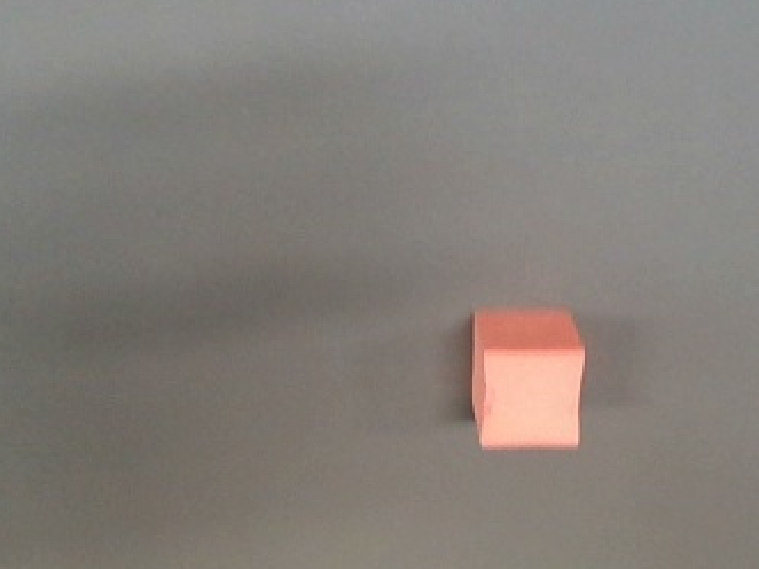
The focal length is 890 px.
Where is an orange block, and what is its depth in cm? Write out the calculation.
Location: (523, 349)
Edge pixels: (473, 379), (581, 379)
Size in pixels = 581 − 473 = 108 px
Real size ≈ 6.1 cm
Depth = focal length × real size / size in pixels = 890 × 6.1 / 108 = 50.3 cm
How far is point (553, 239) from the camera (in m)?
0.54
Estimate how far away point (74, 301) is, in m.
0.55
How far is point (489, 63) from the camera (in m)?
0.50
